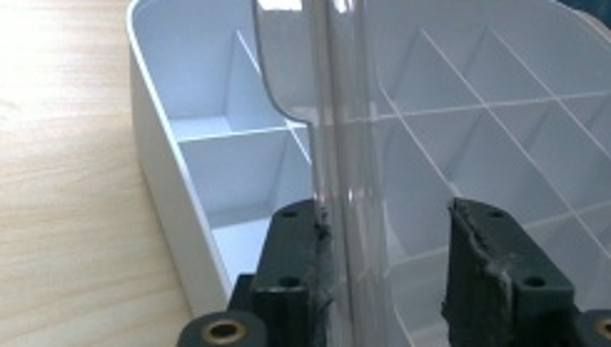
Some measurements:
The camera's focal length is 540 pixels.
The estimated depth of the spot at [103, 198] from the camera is 0.27 metres.
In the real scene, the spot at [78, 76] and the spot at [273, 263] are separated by 0.28 metres, point to point.
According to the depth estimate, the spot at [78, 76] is 0.32 metres from the camera.
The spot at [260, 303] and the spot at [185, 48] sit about 0.23 metres from each other.
